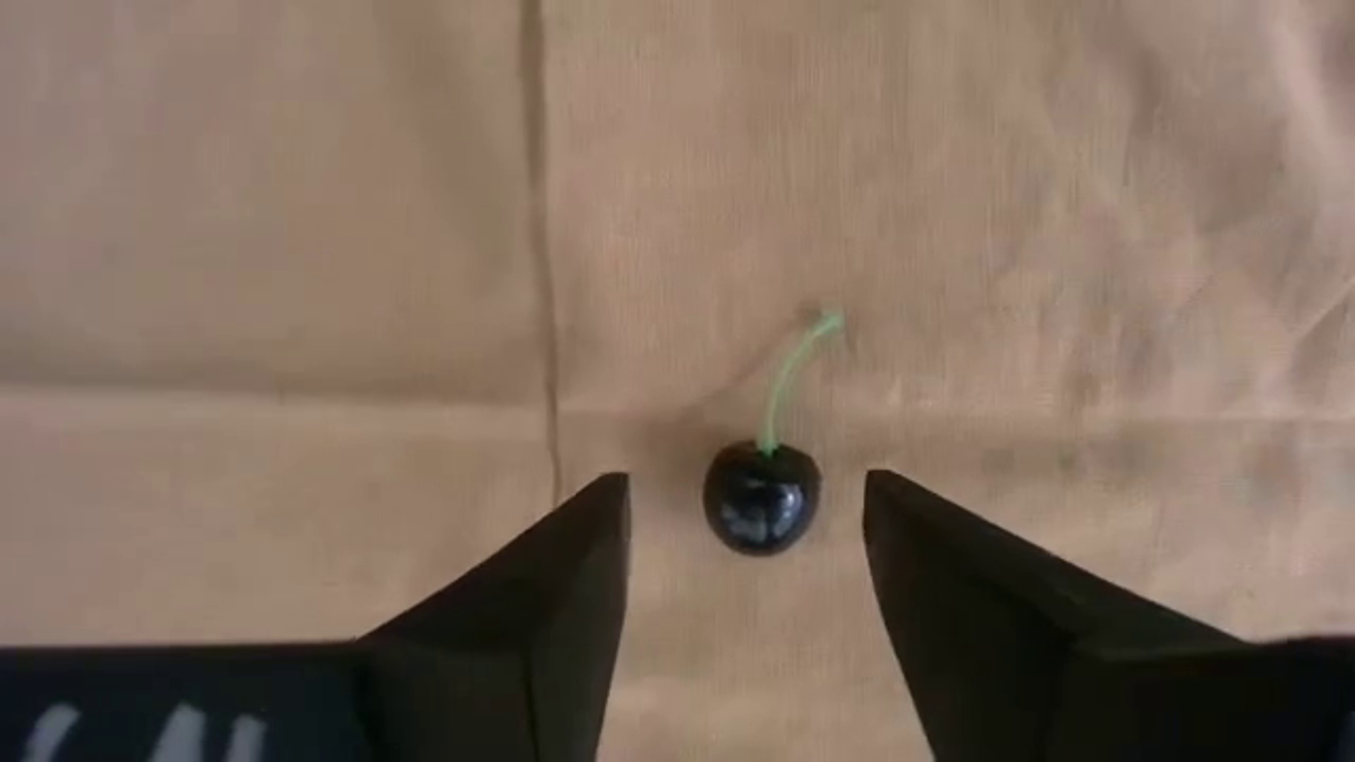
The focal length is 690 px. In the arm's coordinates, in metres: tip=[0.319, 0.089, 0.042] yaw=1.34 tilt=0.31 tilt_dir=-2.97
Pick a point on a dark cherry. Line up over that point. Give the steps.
Dark cherry: at (759, 498)
Spot straight below the gripper: (762, 458)
Gap right in the image ≈ 0.000 m
Gap up in the image ≈ -0.008 m
Image right, in the arm's axes = (cos(yaw), sin(yaw)) = (cos(1.34), sin(1.34)) = (0.229, 0.973)
Image up, in the arm's axes = (-sin(yaw), cos(yaw)) = (-0.973, 0.229)
Move = gap right * image right + gap up * image up = 0.000 * (0.229, 0.973) + (-0.008) * (-0.973, 0.229) = (0.008, -0.002) m
Target = tip + move = (0.319, 0.089) + (0.008, -0.002) = (0.327, 0.087) m
Distance to move = sqrt(0.008^2 + (-0.002)^2) = 0.008 m
Lined up already (within 0.02 m)? 0.008 < 0.02, so yes
